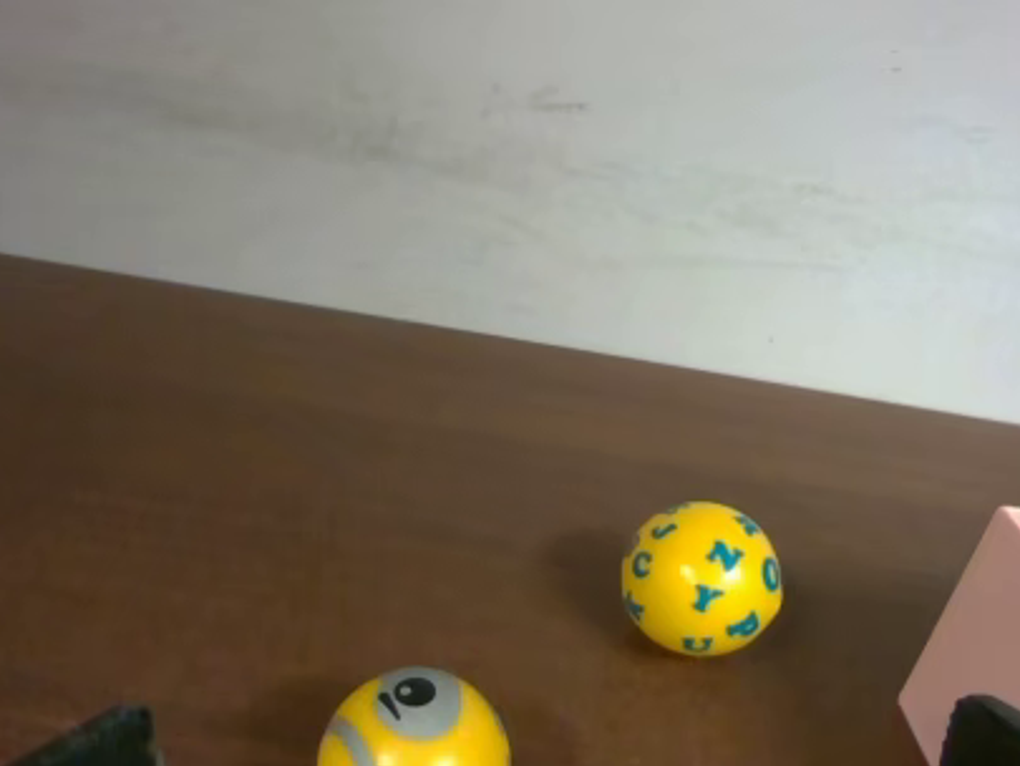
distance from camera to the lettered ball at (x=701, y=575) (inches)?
Approximately 12.5 inches.
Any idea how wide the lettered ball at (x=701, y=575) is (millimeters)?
Approximately 63 millimeters.
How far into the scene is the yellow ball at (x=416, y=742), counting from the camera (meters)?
Approximately 0.227 meters.
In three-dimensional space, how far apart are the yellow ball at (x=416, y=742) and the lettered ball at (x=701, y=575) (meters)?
Approximately 0.135 meters.
